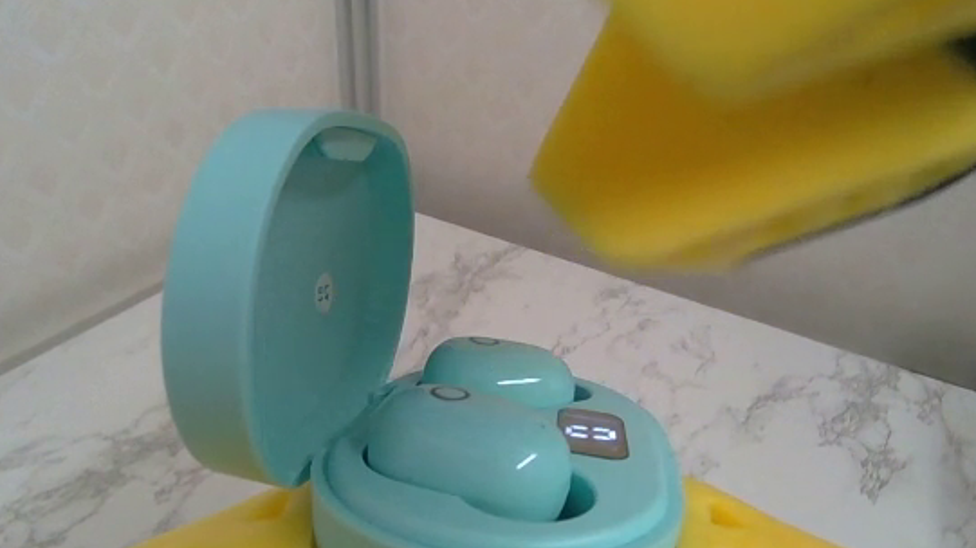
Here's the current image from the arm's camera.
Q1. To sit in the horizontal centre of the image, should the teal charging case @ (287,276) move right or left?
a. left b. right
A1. b

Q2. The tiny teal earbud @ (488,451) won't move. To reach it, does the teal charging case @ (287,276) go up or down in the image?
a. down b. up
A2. a

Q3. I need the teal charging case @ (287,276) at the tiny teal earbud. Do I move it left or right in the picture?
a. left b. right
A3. b

